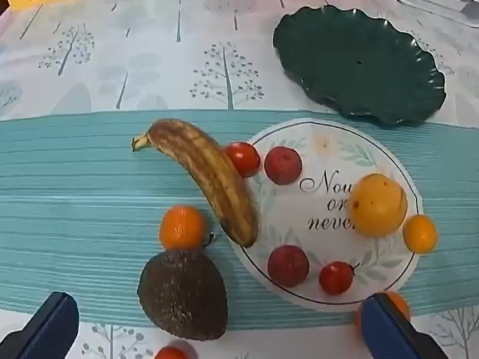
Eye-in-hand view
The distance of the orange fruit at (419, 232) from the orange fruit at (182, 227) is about eight inches.
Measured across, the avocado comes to two inches.
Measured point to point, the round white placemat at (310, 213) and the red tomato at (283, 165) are two inches apart.
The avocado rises two inches from the table.
